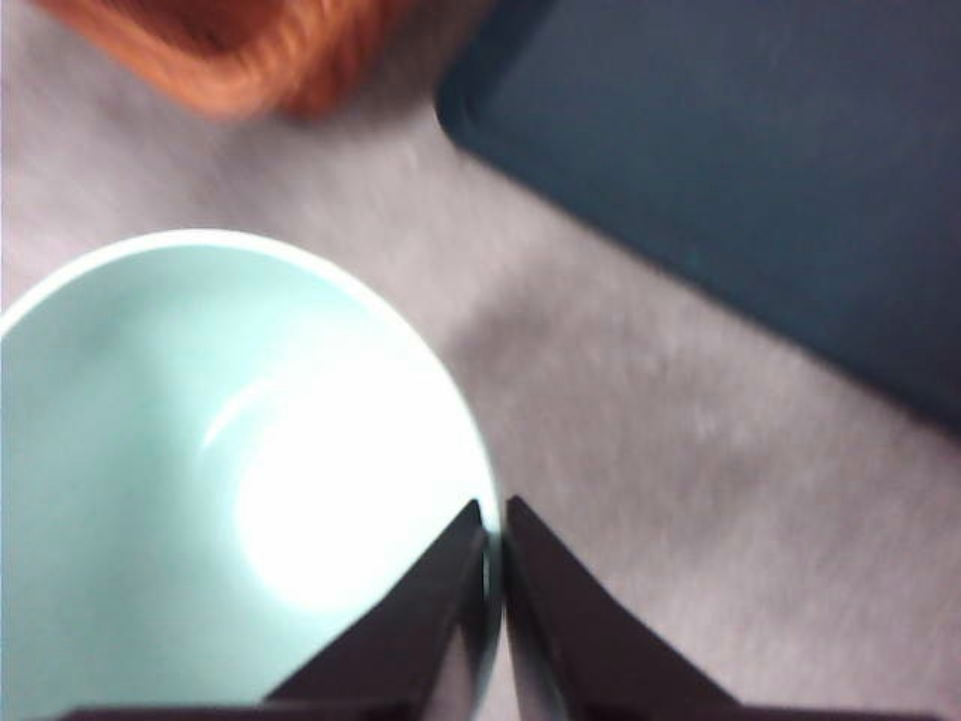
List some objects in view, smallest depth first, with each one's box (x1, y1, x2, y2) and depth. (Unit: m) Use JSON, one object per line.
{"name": "orange basket", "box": [35, 0, 416, 117], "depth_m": 0.234}
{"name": "dark blue tray", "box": [438, 0, 961, 430], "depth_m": 0.242}

